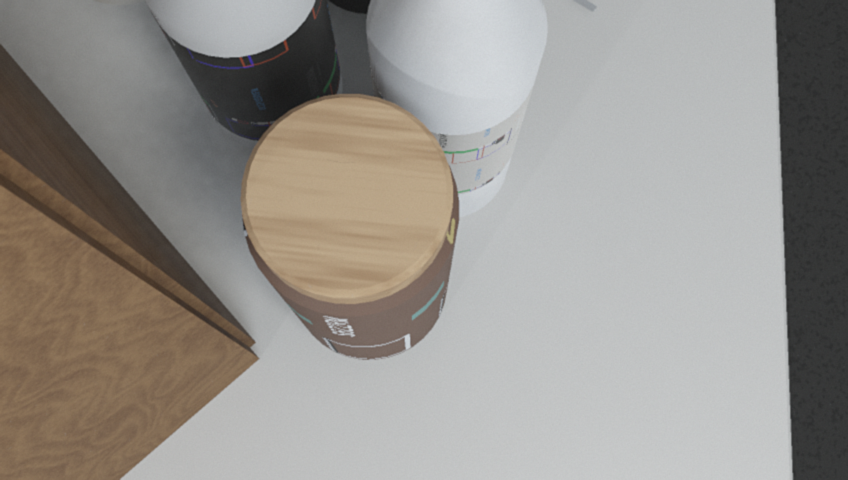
extra depth of the spot at column 400, row 67 over the spot at column 97, row 277: 7.7 cm
extra depth of the spot at column 601, row 35 over the jar at column 353, row 222: 18.0 cm
extra depth of the spot at column 787, row 99 over the spot at column 357, row 85: 86.0 cm
depth order the spot at column 272, row 466 vs the spot at column 360, row 233 - farther: the spot at column 272, row 466
the jar at column 353, row 222 ↔ the spot at column 360, row 233 distance: 0.4 cm
